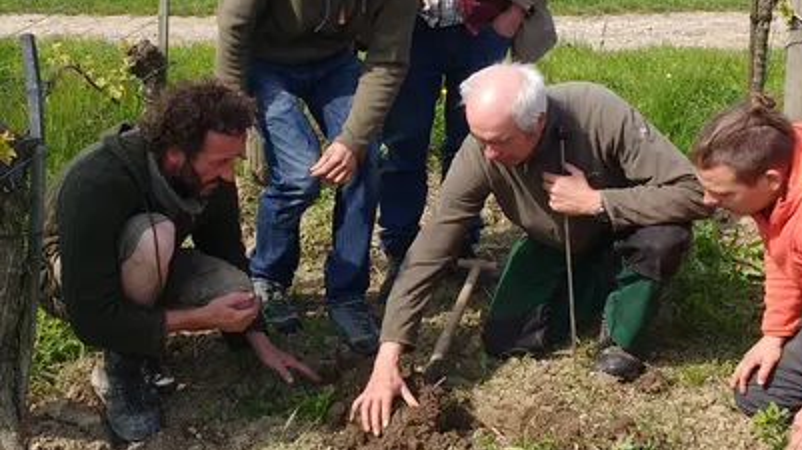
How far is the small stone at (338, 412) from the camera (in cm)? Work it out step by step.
Edges: (337, 400), (337, 428)
Actual size: about 9.0 cm
Apparent size = 428 - 400 = 28 px
Focal length: about 1230 px
Distance = focal length * actual size / apparent size = 1230 * 9.0 / 28 = 395.4 cm
